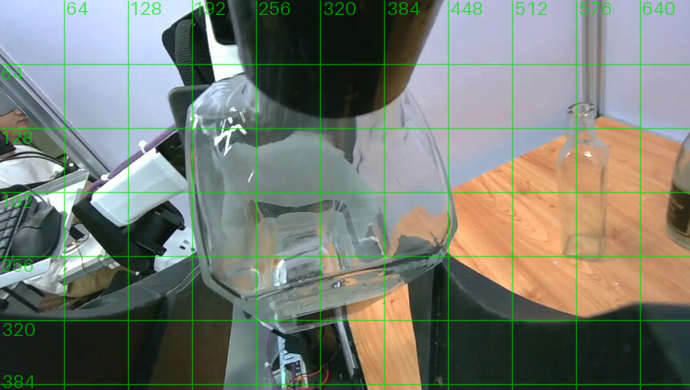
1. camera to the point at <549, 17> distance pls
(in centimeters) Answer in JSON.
{"estimate_cm": 71.3}
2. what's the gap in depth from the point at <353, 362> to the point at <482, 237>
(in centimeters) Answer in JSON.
{"estimate_cm": 10.0}
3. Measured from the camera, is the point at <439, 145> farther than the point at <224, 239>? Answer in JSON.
{"estimate": true}
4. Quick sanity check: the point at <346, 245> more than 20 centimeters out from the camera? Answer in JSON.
{"estimate": false}
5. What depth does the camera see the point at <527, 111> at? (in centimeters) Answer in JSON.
{"estimate_cm": 81.0}
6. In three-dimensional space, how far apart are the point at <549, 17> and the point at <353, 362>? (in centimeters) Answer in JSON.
{"estimate_cm": 77.2}
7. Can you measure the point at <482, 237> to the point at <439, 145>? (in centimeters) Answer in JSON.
{"estimate_cm": 24.4}
